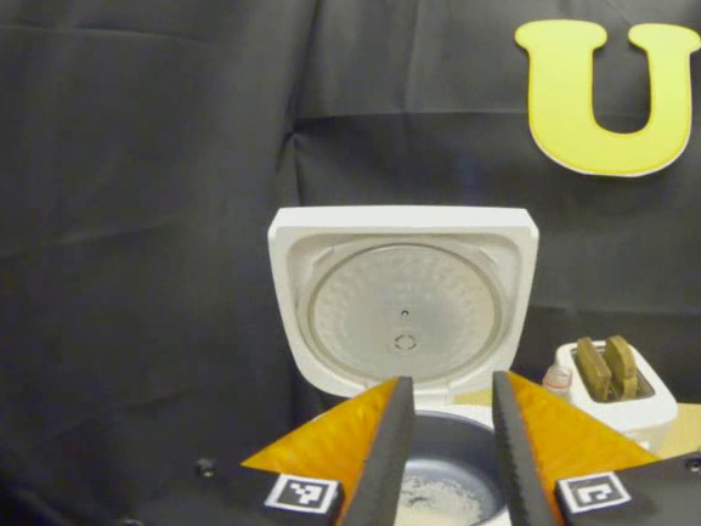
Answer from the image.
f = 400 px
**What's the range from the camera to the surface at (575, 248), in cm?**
~62.1 cm.

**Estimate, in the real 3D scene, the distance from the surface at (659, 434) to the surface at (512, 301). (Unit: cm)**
~27.8 cm.

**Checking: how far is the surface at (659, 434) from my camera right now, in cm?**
~31.1 cm.

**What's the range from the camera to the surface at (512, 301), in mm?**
~377 mm.

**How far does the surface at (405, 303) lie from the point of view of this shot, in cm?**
~40.1 cm.

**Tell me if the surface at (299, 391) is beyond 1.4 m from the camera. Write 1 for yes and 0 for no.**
0

